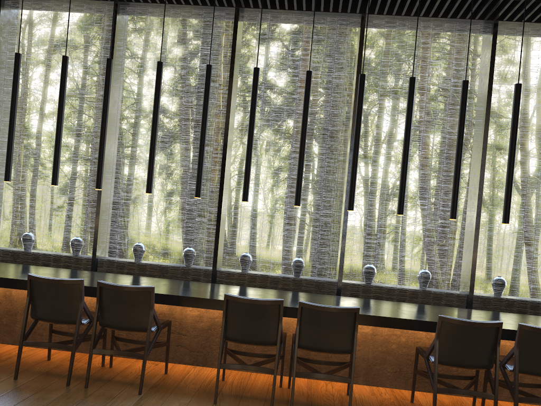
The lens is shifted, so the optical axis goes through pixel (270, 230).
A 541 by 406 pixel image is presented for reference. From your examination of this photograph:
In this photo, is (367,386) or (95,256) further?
(95,256)

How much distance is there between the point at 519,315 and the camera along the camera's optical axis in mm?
4683

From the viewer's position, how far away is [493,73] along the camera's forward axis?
17.5 feet

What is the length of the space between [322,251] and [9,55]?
546 inches

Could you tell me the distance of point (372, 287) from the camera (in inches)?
217

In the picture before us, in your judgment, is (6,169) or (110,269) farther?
(110,269)

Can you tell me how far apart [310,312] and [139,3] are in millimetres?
4416

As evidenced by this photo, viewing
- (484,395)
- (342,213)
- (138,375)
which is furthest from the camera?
(342,213)

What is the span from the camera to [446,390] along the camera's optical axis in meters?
3.46

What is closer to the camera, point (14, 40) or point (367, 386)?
point (367, 386)

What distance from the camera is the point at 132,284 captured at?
176 inches

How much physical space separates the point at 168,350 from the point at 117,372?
47 centimetres

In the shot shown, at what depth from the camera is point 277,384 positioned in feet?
13.4

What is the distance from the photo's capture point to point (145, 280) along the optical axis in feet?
15.9

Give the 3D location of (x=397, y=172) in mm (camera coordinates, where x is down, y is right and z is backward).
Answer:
(-2259, 4942, -18190)

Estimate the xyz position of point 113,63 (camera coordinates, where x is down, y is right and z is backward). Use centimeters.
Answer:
(-205, -192, -573)

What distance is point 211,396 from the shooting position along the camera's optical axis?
3674 millimetres

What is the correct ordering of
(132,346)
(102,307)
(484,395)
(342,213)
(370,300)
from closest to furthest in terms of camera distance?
1. (484,395)
2. (102,307)
3. (132,346)
4. (370,300)
5. (342,213)

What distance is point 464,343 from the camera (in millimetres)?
3465

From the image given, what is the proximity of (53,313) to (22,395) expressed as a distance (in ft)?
2.11

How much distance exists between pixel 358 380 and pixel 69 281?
8.66 ft

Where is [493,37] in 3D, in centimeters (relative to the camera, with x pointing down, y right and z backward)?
(-220, 254, -534)

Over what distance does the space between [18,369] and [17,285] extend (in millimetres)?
841
